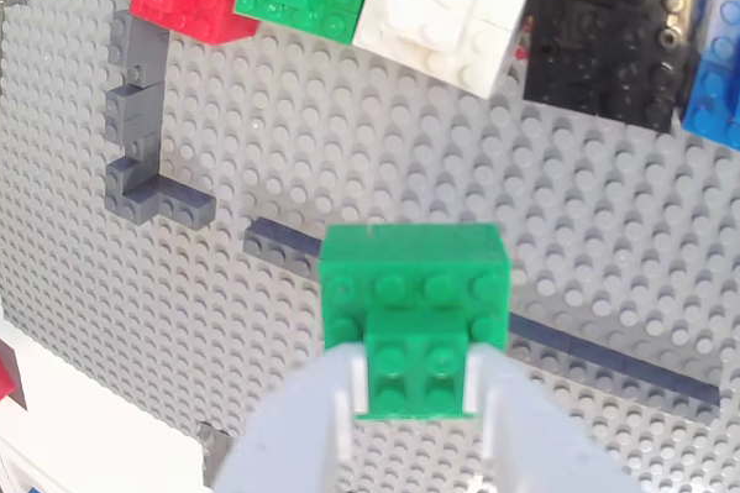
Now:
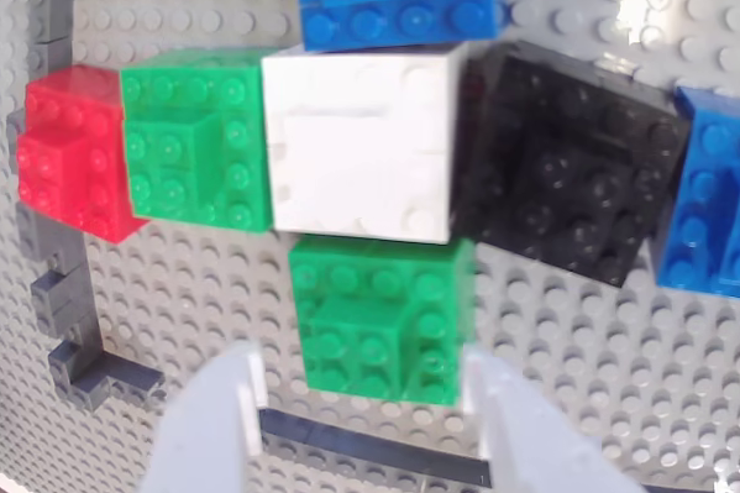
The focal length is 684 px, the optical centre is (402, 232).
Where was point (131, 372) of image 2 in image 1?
[183, 193]
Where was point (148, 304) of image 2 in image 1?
[217, 125]
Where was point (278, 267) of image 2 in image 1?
[351, 93]
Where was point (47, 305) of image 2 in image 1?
[121, 111]
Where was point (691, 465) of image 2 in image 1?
[699, 347]
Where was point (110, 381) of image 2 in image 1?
[161, 197]
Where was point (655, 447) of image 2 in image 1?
[668, 321]
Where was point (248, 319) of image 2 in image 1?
[314, 142]
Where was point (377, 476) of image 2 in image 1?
hidden
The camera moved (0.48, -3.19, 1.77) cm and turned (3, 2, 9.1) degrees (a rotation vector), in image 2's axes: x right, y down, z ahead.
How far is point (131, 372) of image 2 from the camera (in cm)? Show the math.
In image 1: (183, 193)
Lens distortion: too large to triangulate
Estimated depth ≈ 18.2 cm
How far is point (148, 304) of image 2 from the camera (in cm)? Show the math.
In image 1: (217, 125)
Lens distortion: too large to triangulate
Estimated depth ≈ 17.4 cm
